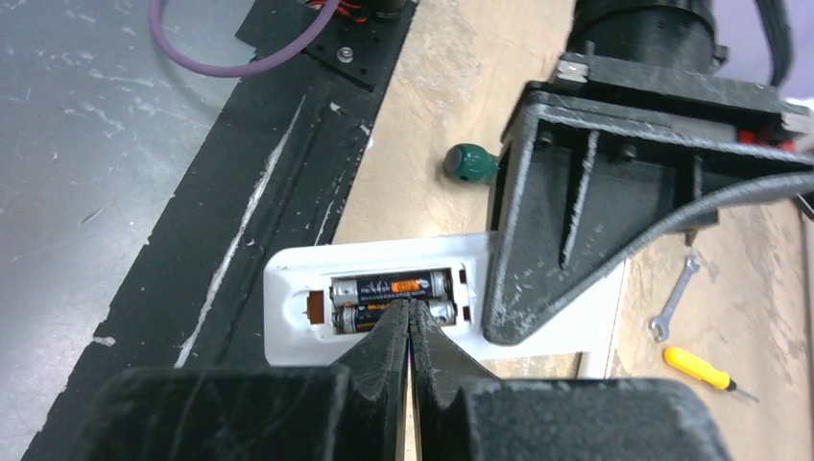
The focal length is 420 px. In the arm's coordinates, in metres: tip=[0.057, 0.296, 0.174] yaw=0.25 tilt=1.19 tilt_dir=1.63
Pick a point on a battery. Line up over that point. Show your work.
Battery: at (417, 285)
Where the gripper would land: (313, 343)
Gap right in the picture ≈ 0.005 m
Gap up in the picture ≈ 0.010 m
Picture right, in the arm's axes = (cos(yaw), sin(yaw)) = (cos(0.25), sin(0.25)) = (0.969, 0.247)
Picture up, in the arm's axes = (-sin(yaw), cos(yaw)) = (-0.247, 0.969)
Move = gap right · picture right + gap up · picture up = 0.005 · (0.969, 0.247) + 0.010 · (-0.247, 0.969) = (0.002, 0.011) m
New position = tip + move = (0.057, 0.296) + (0.002, 0.011) = (0.059, 0.307) m
Distance to move = √(0.002² + 0.011²) = 0.011 m
Lined up already (within 0.02 m)? 0.011 < 0.02, so yes
